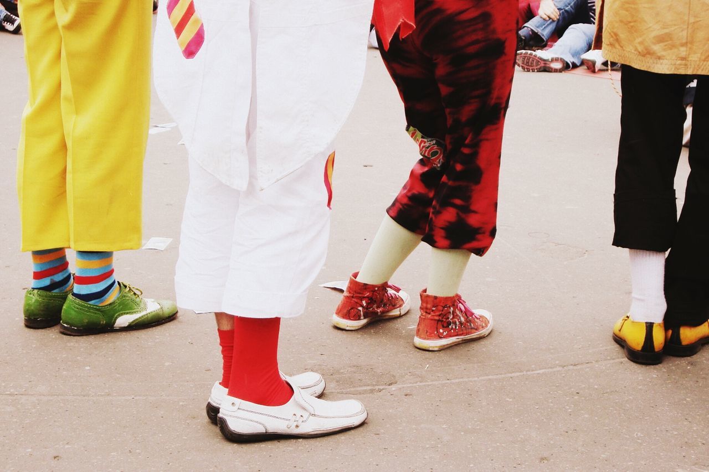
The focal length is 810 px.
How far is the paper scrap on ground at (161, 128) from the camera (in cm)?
497.7
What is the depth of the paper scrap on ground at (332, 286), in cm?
283.0
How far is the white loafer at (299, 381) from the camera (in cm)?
207.9
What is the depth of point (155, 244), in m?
3.16
